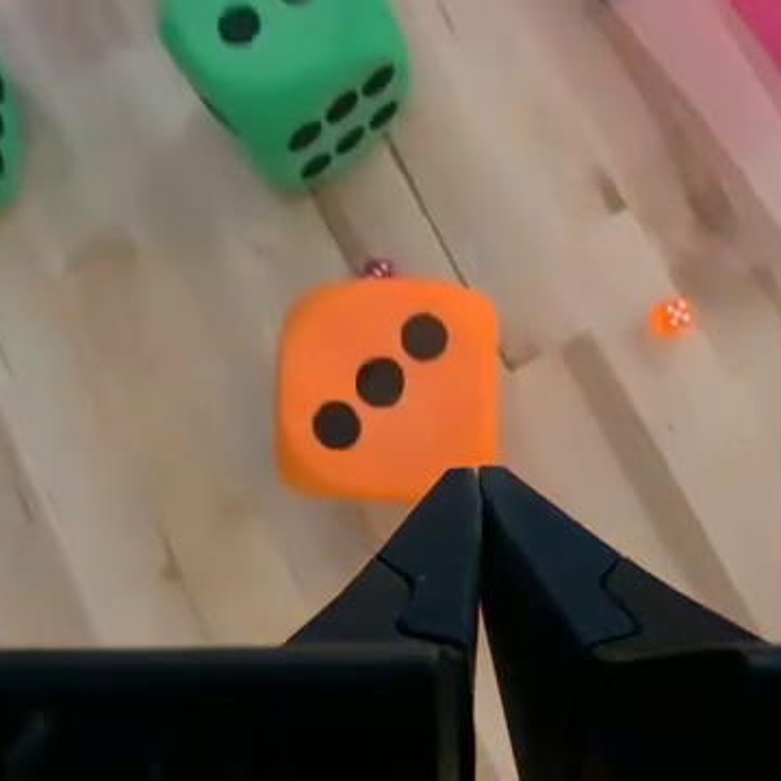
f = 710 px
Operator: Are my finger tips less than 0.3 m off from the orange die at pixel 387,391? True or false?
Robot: True.
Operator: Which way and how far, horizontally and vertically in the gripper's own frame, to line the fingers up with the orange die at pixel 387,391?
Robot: Left 0.023 m and down 0.032 m.
